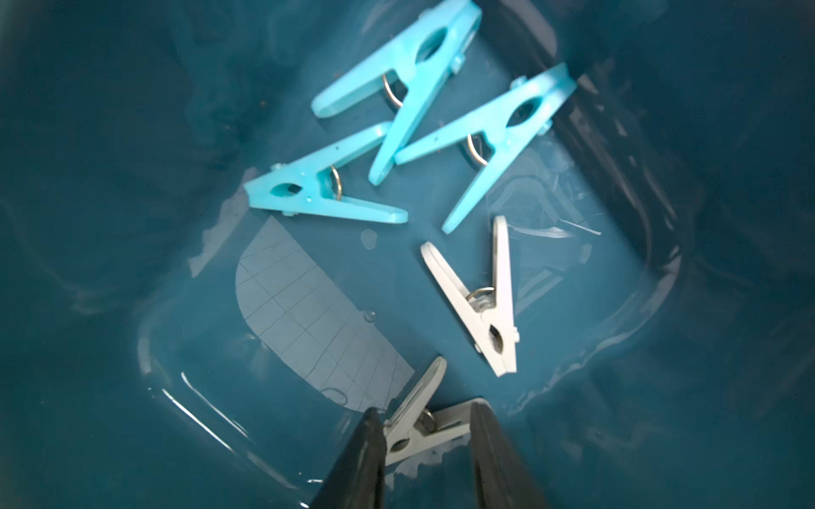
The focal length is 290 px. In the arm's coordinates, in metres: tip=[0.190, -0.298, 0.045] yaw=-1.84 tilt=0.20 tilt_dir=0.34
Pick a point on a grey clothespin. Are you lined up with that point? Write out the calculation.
Grey clothespin: pixel (414, 427)
Going straight down, the gripper lands at: (424, 361)
Offset right in the picture: about -0.004 m
Offset up in the picture: about -0.026 m
Picture right, in the arm's axes = (cos(yaw), sin(yaw)) = (cos(-1.84), sin(-1.84)) = (-0.266, -0.964)
Picture up, in the arm's axes = (-sin(yaw), cos(yaw)) = (0.964, -0.266)
Move = offset right * picture right + offset up * picture up = -0.004 * (-0.266, -0.964) + (-0.026) * (0.964, -0.266) = (-0.024, 0.011) m
Target = tip + move = (0.190, -0.298) + (-0.024, 0.011) = (0.166, -0.287) m
Length of the move = sqrt((-0.024)^2 + 0.011^2) = 0.026 m
Lined up (within 0.02 m)? 0.026 >= 0.02, so no
